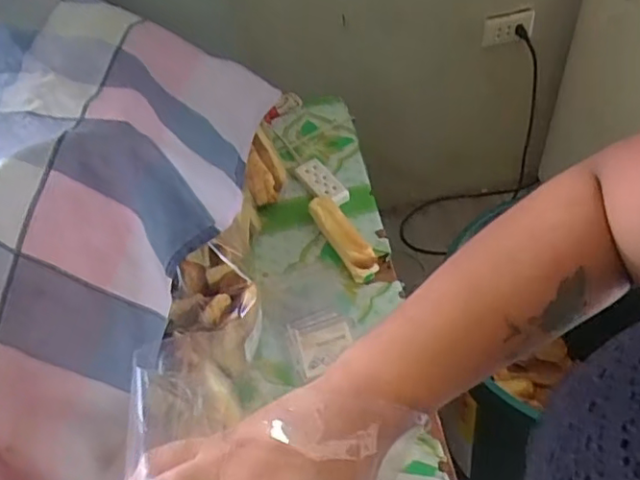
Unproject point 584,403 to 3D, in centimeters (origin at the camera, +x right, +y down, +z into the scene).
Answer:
(10.3, 6.3, 23.6)

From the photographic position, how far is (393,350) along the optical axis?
0.310 metres

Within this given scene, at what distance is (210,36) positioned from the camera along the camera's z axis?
1288mm

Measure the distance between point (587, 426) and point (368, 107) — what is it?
4.406ft

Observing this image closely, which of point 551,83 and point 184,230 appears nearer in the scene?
point 184,230

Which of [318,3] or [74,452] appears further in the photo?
[318,3]

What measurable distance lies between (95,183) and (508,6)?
3.385 ft

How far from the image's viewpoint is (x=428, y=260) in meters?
1.545

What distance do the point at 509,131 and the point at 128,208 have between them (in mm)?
1270

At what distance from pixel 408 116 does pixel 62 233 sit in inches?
44.81

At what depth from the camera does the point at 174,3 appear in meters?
1.192

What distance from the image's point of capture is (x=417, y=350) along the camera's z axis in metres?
0.309

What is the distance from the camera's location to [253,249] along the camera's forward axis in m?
0.896

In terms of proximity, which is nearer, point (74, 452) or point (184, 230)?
point (74, 452)

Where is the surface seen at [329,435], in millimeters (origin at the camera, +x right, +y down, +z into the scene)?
(4, 90, 279)

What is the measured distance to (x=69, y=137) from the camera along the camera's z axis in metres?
0.525

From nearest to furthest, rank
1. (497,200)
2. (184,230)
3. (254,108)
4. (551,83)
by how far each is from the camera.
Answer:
(184,230)
(254,108)
(551,83)
(497,200)

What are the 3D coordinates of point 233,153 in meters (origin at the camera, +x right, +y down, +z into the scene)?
(-0.103, -0.105, 0.733)

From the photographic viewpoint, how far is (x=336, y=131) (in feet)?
3.444

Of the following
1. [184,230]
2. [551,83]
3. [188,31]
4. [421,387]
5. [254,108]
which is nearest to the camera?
[421,387]

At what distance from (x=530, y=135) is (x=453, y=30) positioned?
508 millimetres

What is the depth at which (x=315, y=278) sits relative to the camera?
87.1 cm

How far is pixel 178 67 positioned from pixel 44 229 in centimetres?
29.6
